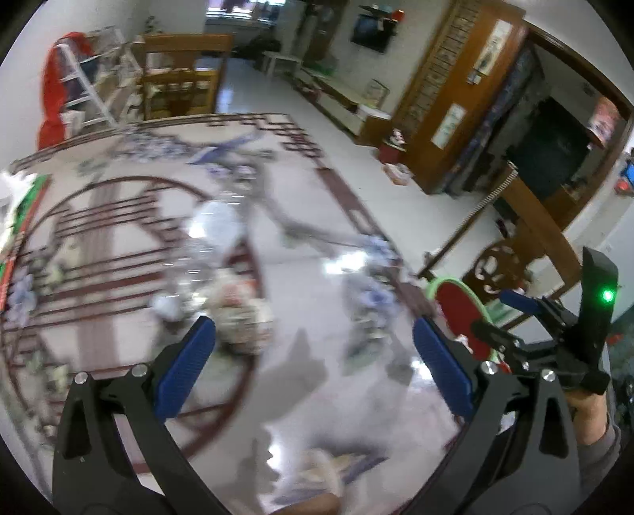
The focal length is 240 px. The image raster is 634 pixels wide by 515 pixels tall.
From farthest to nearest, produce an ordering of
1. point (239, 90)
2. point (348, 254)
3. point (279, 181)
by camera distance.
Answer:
point (239, 90)
point (279, 181)
point (348, 254)

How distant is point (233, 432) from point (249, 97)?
3230 mm

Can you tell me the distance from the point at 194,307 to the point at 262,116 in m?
0.545

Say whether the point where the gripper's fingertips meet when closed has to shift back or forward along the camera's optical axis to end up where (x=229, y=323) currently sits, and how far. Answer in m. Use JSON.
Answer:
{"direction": "forward", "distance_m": 0.067}

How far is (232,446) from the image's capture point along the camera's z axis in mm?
165

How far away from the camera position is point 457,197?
99.67 inches

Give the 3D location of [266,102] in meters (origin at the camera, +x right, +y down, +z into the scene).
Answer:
(-0.597, -1.766, 2.539)

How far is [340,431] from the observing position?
0.203 metres

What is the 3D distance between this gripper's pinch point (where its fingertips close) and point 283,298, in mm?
162

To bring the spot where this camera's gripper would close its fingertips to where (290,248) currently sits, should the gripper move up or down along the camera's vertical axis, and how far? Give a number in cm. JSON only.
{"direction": "up", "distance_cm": 3.5}

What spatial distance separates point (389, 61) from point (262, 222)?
293.5cm

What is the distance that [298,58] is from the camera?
3424 mm

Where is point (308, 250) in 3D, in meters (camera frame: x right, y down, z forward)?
(-0.010, 0.003, 0.342)

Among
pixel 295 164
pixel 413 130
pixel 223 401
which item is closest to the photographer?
pixel 223 401

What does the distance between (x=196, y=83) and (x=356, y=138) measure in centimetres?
195.8

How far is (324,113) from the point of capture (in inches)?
109.00

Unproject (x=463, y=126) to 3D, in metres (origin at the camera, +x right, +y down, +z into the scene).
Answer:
(1.341, -1.099, 1.705)

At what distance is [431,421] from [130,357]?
362mm

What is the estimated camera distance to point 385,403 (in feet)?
0.769

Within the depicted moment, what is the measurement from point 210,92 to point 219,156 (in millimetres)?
1555

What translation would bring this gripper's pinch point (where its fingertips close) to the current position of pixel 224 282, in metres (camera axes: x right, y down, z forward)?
(-0.079, -0.005, 0.071)

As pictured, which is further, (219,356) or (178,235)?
(178,235)

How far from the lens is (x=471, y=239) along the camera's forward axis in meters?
2.057

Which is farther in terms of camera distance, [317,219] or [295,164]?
[295,164]

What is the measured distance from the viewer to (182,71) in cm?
71.4

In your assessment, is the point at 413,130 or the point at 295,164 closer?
the point at 295,164

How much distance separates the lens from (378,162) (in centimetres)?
232.8
